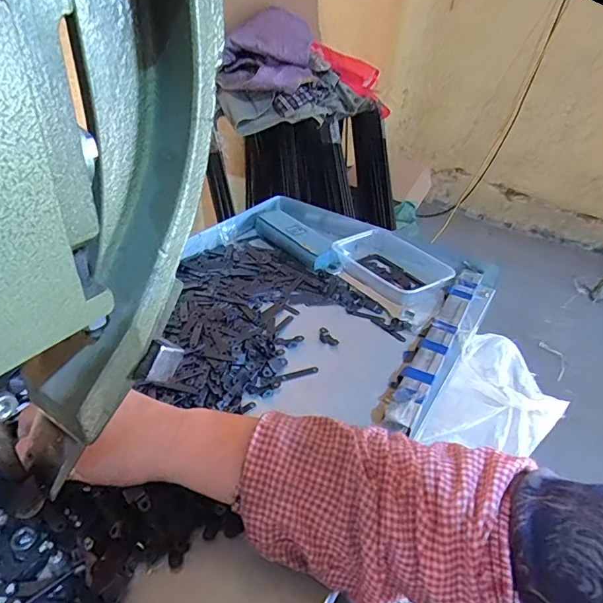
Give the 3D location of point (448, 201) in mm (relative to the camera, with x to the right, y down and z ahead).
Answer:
(882, -597, 2730)

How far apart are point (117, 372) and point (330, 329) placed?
36.5cm

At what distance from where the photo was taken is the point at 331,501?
0.310m

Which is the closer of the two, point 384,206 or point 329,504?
point 329,504

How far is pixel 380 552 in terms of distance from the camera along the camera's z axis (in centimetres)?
29.4

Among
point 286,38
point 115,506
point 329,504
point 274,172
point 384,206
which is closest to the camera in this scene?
point 329,504

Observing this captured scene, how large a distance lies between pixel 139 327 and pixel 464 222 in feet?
8.532

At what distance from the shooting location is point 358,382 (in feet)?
1.680

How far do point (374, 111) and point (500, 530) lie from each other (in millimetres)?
1570

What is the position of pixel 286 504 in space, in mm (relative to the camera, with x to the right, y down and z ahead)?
(-10, 135, 304)

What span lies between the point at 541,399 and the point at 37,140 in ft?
4.125

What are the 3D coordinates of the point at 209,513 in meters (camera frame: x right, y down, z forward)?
(-0.073, 0.168, 0.361)

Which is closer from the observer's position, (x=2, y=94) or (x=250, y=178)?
(x=2, y=94)

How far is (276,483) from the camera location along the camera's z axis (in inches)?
12.14

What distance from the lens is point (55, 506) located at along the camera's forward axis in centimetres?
35.2

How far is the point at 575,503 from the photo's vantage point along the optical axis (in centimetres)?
27.0

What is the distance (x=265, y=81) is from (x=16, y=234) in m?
1.356

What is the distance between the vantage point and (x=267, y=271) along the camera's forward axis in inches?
26.13

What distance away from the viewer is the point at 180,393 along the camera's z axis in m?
0.442

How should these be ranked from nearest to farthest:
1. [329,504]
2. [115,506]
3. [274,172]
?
1. [329,504]
2. [115,506]
3. [274,172]

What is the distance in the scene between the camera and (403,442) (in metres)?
0.336

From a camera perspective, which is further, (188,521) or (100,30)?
(188,521)

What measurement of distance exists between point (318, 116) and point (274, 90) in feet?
0.524
